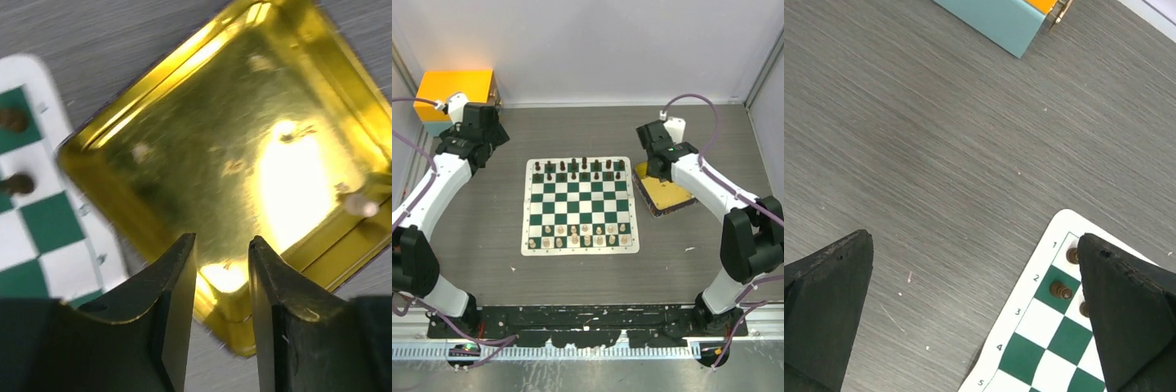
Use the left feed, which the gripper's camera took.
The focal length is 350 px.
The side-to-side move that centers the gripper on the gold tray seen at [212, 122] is 7 mm to the left.
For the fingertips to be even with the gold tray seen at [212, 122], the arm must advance 117 mm.
